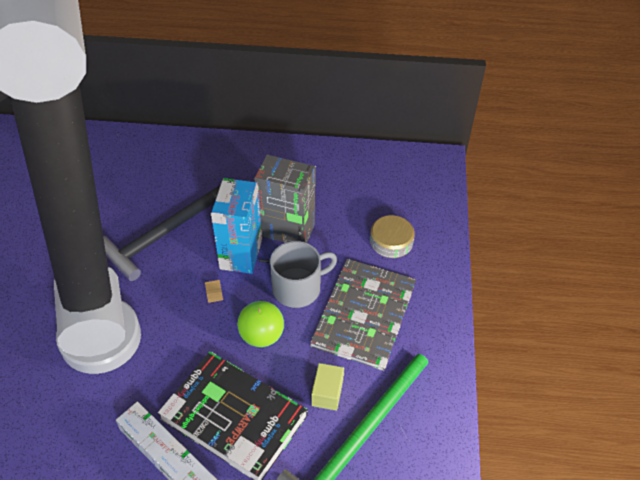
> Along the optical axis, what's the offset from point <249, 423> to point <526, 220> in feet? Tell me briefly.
I'd say 3.9 ft.
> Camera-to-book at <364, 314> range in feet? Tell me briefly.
It's roughly 4.5 ft from the lens.
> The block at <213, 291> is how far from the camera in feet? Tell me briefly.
About 4.5 ft from the camera.
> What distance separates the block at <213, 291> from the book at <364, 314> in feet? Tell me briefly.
Just about 0.9 ft.
